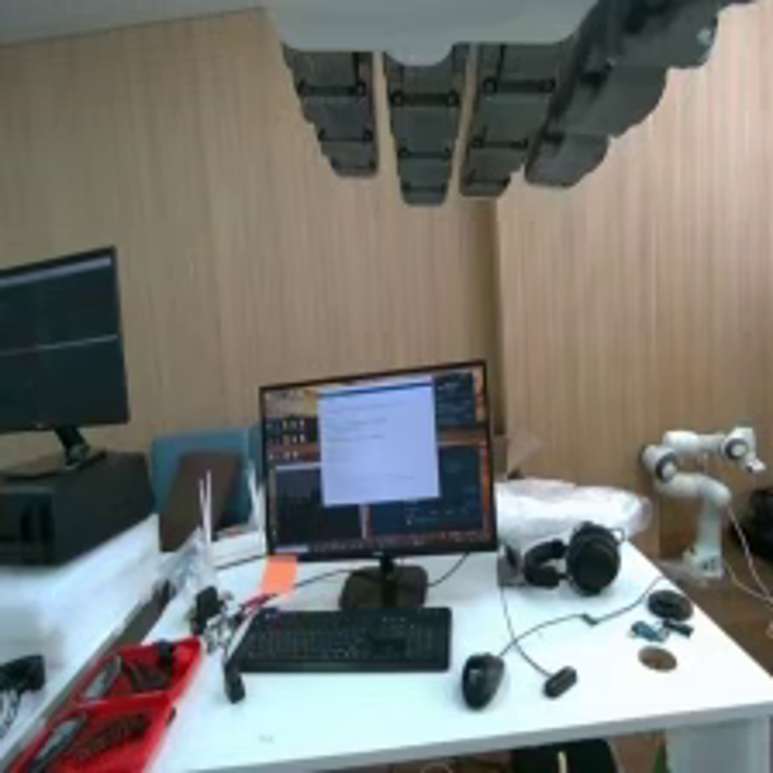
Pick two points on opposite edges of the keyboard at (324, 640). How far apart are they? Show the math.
Physical size ≈ 43.0 cm
Endpoints: (243, 640), (450, 640)
Size in pixels = 450 − 243 = 207 px
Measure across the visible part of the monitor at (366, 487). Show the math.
Physical size ≈ 52.2 cm
Endpoints: (268, 493), (492, 481)
Size in pixels = √((492 − 268)² + (493 − 481)²) = 224 px
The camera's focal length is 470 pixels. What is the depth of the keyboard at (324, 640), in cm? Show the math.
Distance from the camera = focal length × physical size / size in pixels = 470 × 43.0 / 207 = 97.6 cm
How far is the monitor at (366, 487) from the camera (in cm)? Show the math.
Distance from the camera = focal length × physical size / size in pixels = 470 × 52.2 / 224 = 109.5 cm
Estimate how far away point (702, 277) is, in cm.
251.4
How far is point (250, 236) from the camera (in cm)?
272.3
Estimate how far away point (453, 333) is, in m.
2.714
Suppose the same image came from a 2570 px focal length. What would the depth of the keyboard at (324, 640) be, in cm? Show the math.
Distance from the camera = focal length × physical size / size in pixels = 2570 × 43.0 / 207 = 533.9 cm
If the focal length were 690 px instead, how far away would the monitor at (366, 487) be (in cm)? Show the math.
Distance from the camera = focal length × physical size / size in pixels = 690 × 52.2 / 224 = 160.8 cm
